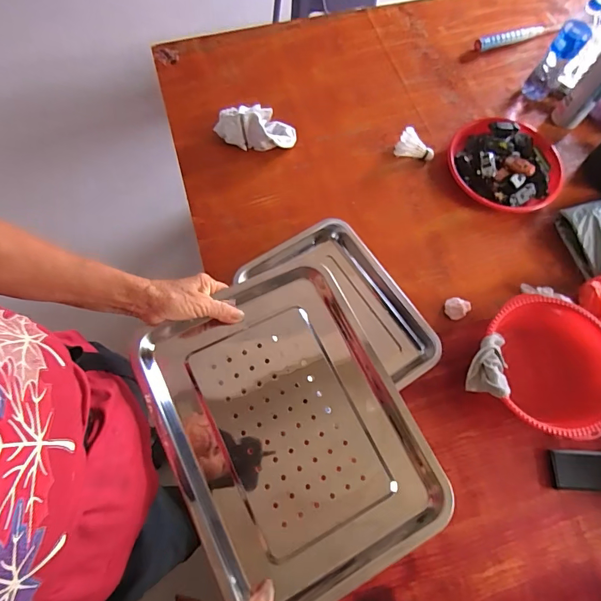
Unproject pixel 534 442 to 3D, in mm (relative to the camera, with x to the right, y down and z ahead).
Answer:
(415, 252, 729)

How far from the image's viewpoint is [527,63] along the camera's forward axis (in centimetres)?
108.1

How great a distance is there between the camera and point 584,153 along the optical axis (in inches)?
39.23

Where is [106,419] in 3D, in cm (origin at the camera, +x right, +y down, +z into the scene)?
(-19.6, 12.0, 41.6)

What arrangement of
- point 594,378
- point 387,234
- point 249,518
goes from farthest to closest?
1. point 387,234
2. point 594,378
3. point 249,518

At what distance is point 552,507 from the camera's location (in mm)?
691

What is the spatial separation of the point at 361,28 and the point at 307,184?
525 millimetres

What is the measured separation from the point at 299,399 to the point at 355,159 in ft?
2.131

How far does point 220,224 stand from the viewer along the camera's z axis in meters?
0.863

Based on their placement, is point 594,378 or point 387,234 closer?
point 594,378

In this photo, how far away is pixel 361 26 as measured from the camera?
110.2 cm

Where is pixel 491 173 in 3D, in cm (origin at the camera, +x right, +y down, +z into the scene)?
(41.8, -27.8, 89.8)

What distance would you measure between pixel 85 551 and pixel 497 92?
124.4cm

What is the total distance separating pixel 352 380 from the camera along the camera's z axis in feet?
1.660

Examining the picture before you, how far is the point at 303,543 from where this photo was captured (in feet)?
1.430

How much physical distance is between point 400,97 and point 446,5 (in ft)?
1.222

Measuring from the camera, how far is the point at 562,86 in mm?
1008

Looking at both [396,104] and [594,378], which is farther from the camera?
[396,104]

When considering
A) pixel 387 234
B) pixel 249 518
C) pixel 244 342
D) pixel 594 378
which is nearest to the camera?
pixel 249 518

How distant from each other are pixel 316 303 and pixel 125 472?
284 mm

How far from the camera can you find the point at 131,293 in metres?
0.448

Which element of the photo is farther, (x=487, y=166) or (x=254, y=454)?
(x=487, y=166)

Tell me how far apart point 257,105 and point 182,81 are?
0.232 meters
